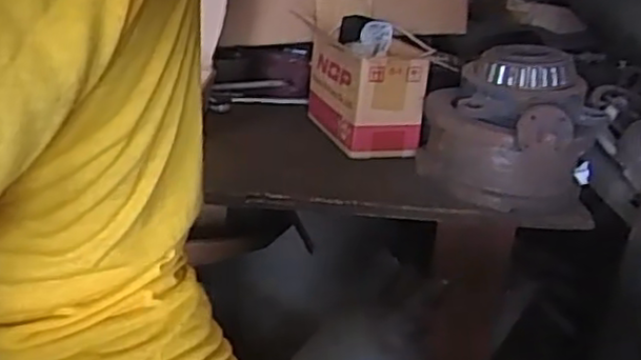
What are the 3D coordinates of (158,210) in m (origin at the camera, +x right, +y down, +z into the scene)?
(-0.074, 0.014, 0.333)

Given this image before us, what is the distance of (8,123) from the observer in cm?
20.5

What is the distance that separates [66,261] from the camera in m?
0.307

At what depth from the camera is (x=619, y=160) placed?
3.075ft

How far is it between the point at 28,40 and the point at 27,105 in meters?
0.019

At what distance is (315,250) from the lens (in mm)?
1523

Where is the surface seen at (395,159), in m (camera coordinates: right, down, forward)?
(0.105, -0.029, 1.028)

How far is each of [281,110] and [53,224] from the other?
3.076 feet

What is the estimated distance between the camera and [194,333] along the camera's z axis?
35.2cm

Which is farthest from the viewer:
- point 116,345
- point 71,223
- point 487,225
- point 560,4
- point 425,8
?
point 560,4

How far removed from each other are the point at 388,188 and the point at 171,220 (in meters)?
0.679

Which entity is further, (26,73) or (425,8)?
(425,8)

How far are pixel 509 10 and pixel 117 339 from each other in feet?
4.576

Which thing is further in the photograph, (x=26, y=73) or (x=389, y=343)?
(x=389, y=343)

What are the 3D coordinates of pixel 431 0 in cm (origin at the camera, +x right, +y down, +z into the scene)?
(17.6, -28.6, 116.6)

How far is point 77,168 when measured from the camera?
27.8 cm

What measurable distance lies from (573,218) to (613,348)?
24.2cm

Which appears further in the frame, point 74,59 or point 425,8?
point 425,8

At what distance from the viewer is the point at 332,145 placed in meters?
1.106

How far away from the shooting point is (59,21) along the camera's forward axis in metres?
0.208

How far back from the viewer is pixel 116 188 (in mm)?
297

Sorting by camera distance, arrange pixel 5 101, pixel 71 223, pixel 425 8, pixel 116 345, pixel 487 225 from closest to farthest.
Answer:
pixel 5 101 → pixel 71 223 → pixel 116 345 → pixel 487 225 → pixel 425 8

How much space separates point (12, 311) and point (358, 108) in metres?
0.715
